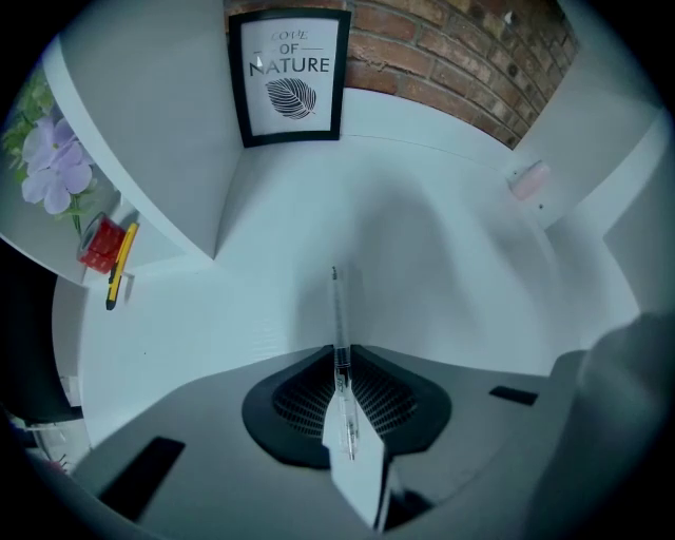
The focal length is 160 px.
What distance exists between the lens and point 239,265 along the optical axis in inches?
4.78

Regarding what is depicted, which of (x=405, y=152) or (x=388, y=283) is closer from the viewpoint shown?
(x=388, y=283)

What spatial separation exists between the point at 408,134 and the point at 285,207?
0.282m

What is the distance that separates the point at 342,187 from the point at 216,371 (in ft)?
0.690

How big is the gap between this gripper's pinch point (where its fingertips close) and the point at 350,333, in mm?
5

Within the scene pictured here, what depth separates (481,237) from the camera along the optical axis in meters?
0.173

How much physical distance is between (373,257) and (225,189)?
178 millimetres

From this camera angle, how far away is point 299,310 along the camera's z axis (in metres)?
0.114

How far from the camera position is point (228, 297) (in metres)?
0.110

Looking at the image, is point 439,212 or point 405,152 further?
point 405,152

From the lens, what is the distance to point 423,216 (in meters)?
0.168

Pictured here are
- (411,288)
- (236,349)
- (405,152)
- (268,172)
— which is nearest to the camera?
(236,349)

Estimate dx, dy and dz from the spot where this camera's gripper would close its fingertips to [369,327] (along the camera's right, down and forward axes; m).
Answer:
(0.014, -0.008, 0.005)

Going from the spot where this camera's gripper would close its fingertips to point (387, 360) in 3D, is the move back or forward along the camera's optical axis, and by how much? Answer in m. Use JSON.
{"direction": "back", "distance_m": 0.032}

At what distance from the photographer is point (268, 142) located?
7.83 inches

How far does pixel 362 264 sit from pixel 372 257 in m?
0.012

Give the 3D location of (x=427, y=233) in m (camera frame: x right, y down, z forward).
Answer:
(0.095, -0.037, 0.158)

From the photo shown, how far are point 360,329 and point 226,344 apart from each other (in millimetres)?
102

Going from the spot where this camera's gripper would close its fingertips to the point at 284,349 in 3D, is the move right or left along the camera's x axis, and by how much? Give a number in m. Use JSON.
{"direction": "left", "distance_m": 0.048}

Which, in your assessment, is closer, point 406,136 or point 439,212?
point 439,212

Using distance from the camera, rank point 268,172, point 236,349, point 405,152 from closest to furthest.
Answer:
point 236,349
point 268,172
point 405,152

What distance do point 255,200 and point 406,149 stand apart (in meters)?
0.269

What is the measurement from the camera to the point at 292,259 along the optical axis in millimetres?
129

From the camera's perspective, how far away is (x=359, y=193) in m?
0.169

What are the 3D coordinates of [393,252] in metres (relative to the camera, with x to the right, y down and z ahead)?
(0.050, -0.014, 0.143)

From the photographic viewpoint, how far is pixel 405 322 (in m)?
0.119

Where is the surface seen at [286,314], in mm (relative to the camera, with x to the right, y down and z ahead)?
(-40, 35, 112)
